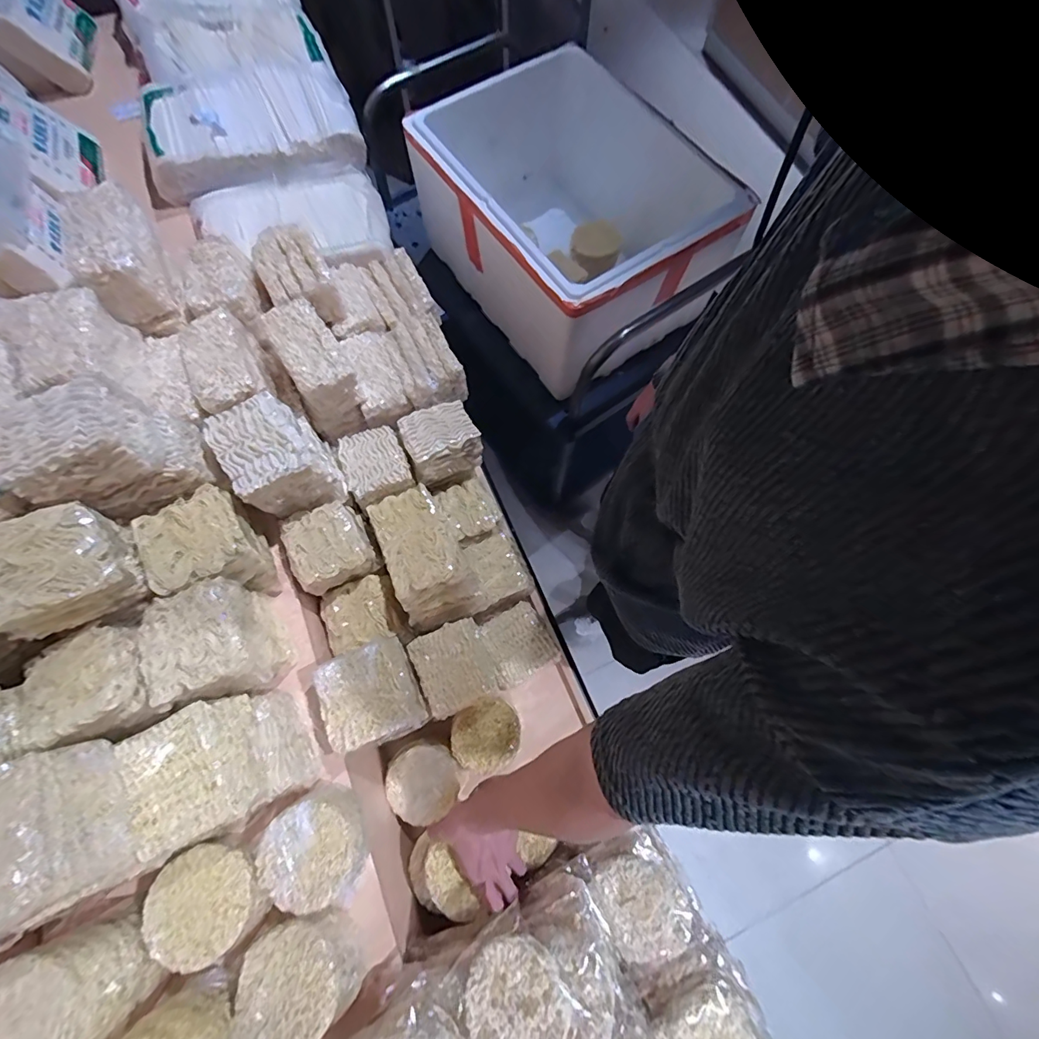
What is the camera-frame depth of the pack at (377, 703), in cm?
64.2
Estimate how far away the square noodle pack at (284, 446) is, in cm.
70.3
